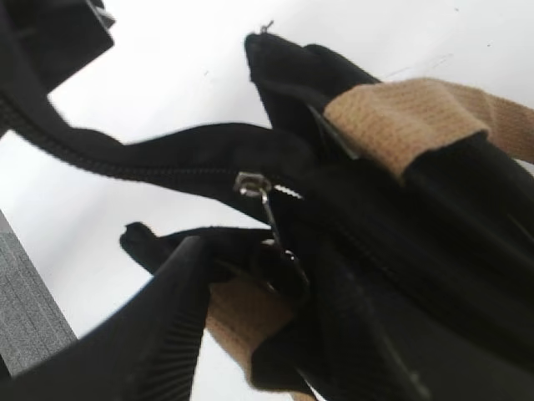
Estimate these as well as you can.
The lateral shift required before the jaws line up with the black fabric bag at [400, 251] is 0.031 meters to the right.
